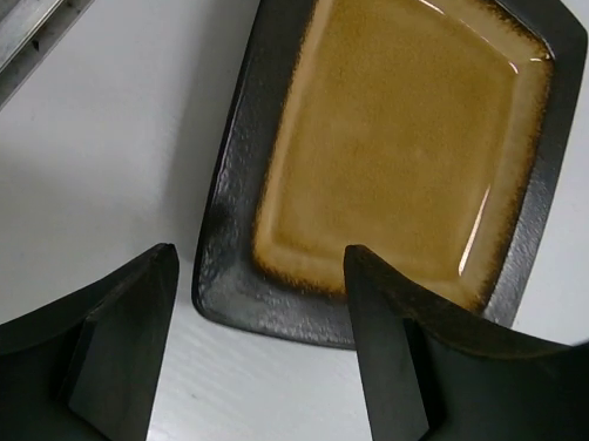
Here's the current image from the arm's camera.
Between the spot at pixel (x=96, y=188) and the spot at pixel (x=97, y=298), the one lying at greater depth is the spot at pixel (x=96, y=188).
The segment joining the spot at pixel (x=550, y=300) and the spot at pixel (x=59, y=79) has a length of 12.7 inches.
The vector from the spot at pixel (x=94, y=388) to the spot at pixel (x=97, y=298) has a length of 0.8 inches.
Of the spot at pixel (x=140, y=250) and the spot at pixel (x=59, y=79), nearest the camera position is the spot at pixel (x=59, y=79).
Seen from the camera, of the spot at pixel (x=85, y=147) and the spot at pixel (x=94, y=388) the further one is the spot at pixel (x=85, y=147).
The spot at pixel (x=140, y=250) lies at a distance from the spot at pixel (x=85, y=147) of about 1.7 inches.
